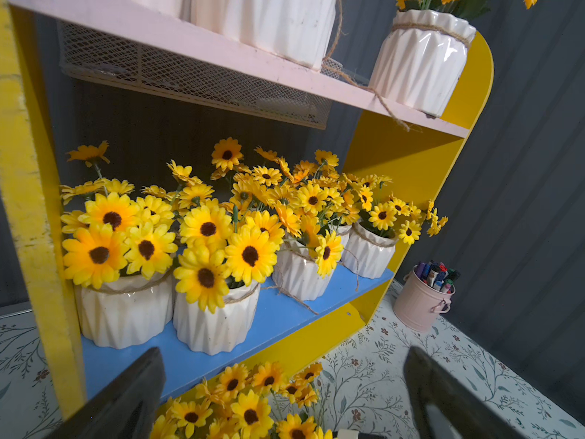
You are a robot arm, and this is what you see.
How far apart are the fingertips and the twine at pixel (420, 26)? Around 31 cm to the twine at pixel (420, 26).
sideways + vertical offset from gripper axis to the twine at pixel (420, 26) The sideways and vertical offset from the gripper's axis to the twine at pixel (420, 26) is 14 cm right and 14 cm up.
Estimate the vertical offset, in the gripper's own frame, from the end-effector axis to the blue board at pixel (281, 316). For the arm to point straight at the blue board at pixel (281, 316), its up/down shift in the gripper frame is 17 cm down.
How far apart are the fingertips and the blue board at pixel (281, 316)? Around 24 cm to the blue board at pixel (281, 316).
